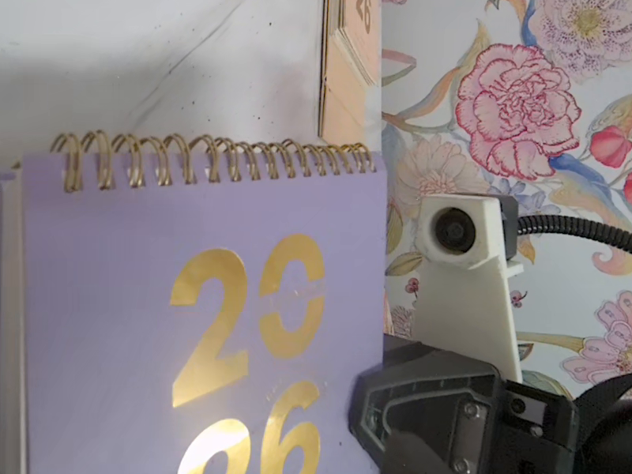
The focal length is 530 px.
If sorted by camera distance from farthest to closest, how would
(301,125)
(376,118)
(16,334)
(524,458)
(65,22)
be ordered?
(376,118) > (301,125) > (524,458) > (65,22) > (16,334)

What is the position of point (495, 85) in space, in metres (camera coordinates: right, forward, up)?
(0.217, 0.723, 0.183)

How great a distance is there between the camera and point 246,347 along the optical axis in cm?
15.5

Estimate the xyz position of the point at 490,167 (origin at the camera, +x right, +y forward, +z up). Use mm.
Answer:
(210, 736, 88)

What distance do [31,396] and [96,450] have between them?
0.02 m

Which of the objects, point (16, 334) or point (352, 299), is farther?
point (352, 299)

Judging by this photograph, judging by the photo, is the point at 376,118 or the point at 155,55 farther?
the point at 376,118

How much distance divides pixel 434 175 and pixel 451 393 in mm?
544

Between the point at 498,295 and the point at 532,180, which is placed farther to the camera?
the point at 532,180

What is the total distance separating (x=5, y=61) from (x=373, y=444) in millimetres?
172

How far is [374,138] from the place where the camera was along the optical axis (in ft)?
2.02

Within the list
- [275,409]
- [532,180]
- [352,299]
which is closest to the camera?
[275,409]

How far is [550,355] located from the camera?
0.75m

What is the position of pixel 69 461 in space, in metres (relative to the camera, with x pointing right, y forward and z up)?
(-0.051, 0.107, -0.043)

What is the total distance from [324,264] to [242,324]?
0.04 m

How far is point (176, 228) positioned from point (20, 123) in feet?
0.15

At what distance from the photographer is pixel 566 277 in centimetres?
73.3

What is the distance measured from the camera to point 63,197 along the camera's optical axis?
9.9 cm

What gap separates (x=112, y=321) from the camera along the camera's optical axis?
11.3 centimetres

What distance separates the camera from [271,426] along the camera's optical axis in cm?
16.8

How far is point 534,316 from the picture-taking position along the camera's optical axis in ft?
2.45

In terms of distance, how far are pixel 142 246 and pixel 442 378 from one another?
0.15 metres

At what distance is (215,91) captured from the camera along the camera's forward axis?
227 mm
